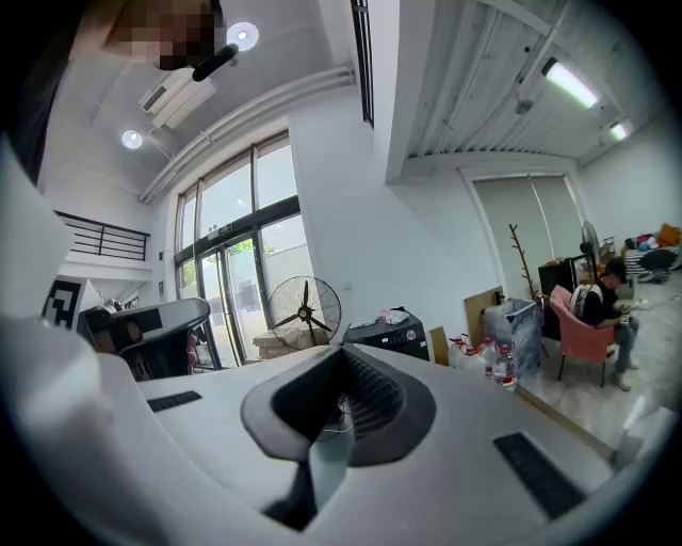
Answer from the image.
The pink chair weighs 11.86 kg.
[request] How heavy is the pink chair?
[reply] 11.86 kg
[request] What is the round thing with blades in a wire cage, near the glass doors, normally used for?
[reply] It is used to blow air around and keep people cool.
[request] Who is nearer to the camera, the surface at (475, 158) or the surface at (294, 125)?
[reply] The surface at (475, 158)
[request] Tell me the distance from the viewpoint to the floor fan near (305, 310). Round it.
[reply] 2.1 m
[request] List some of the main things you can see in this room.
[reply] Fans, pink chair, seated person, bottles, glass doors, ceiling lights
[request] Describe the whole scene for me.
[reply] This is a wide, fisheye view of a bright room with white walls and tall windows, with pale gripper parts in the foreground. A person sits on the right, and fans, bottles and other items stand around the room. Part of another person, with the face blurred out, shows at the top left.
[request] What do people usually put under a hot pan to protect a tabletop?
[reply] A trivet or heatproof mat
